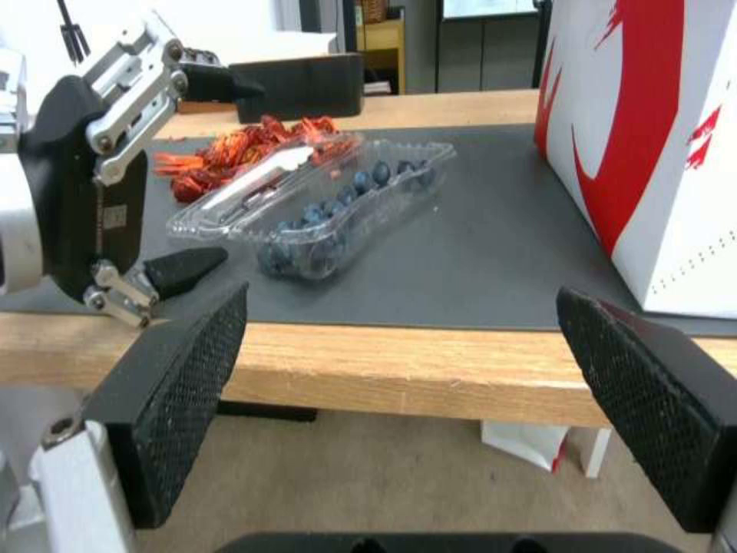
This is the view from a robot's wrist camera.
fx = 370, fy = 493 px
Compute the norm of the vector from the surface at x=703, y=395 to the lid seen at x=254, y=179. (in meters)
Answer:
Around 0.338 meters.
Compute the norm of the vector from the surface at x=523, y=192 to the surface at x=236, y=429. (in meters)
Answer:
Around 1.098 meters.
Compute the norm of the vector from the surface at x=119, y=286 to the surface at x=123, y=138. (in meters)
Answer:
Around 0.072 meters.
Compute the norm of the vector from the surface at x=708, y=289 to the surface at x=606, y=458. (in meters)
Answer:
Around 1.010 meters.
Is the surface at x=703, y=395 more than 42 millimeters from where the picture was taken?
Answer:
Yes.
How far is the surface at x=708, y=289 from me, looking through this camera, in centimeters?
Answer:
Estimated at 20.9 centimeters.
